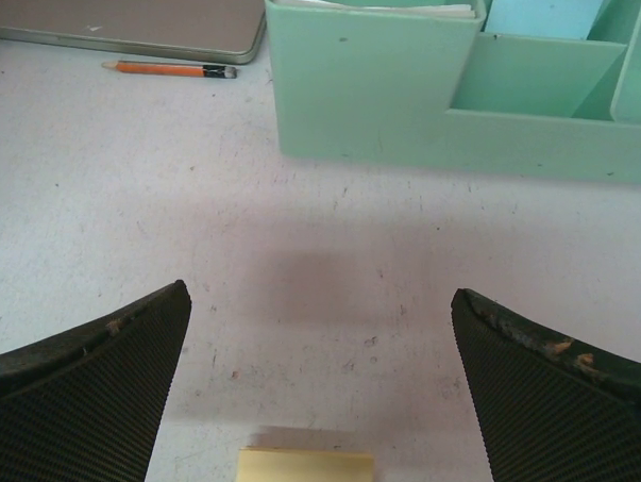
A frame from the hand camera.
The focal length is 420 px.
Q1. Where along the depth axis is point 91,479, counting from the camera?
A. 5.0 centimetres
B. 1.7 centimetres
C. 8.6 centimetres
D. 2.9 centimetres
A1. C

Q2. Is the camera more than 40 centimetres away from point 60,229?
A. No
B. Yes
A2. A

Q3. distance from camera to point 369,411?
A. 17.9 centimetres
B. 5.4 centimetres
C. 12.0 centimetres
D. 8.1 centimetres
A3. A

